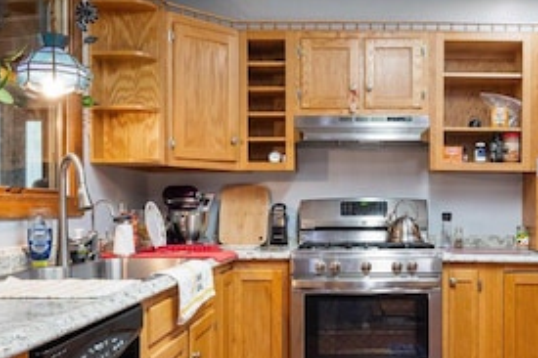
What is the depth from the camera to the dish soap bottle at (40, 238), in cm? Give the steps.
Edges: (39, 216), (39, 266)
Real span parallel to the image plane ≈ 18.9 cm
Span in pixels = 266 - 216 = 50 px
Focal length ≈ 580 px
Depth = focal length * real span / span in pixels = 580 * 18.9 / 50 = 219.2 cm
